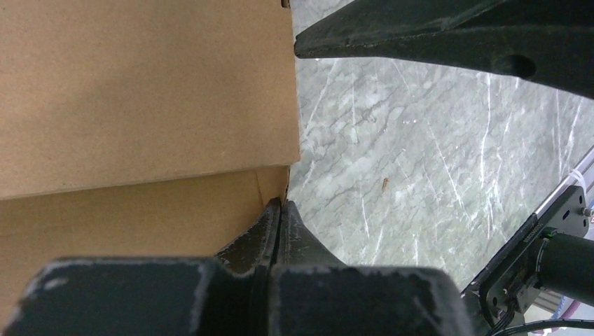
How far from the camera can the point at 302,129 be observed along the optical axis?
0.19 m

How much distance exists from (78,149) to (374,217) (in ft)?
0.62

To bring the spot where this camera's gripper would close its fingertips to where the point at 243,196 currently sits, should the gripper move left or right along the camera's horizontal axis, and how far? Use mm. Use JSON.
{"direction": "left", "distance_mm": 24}

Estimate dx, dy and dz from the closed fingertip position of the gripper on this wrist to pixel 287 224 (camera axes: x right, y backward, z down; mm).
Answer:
(3, 43, 2)

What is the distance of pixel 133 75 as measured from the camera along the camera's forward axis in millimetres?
95

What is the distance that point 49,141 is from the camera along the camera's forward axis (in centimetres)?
8.7

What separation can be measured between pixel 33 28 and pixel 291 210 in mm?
99

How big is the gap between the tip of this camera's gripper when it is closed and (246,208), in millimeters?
33

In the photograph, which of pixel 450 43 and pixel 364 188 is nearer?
pixel 450 43

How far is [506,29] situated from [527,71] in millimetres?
13

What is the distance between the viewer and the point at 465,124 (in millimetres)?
264

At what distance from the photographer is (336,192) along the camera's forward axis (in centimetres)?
20.9

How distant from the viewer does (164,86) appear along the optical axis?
0.10 metres

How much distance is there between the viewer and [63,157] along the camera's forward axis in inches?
3.51

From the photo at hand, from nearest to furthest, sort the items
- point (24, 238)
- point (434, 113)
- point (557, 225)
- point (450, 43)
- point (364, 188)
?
1. point (450, 43)
2. point (24, 238)
3. point (364, 188)
4. point (434, 113)
5. point (557, 225)

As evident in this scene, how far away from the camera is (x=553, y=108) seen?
328 mm

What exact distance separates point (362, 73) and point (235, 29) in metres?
0.12

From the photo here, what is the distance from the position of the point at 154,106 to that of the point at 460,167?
0.838ft

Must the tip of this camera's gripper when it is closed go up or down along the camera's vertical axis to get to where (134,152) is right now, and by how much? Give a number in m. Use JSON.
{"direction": "up", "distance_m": 0.023}

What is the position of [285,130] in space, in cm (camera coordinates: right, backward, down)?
(-0.4, -12.1, -1.6)

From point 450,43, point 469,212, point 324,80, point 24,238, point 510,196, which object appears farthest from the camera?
point 510,196

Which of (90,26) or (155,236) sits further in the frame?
(155,236)

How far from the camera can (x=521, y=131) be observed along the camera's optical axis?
0.30 metres

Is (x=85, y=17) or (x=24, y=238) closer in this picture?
(x=85, y=17)

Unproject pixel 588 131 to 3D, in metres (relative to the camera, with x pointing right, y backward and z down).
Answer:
(0.361, -0.370, -0.048)

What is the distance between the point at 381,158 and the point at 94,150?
0.18m

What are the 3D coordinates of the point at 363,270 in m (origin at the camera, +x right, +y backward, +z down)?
(0.007, -0.034, 0.011)
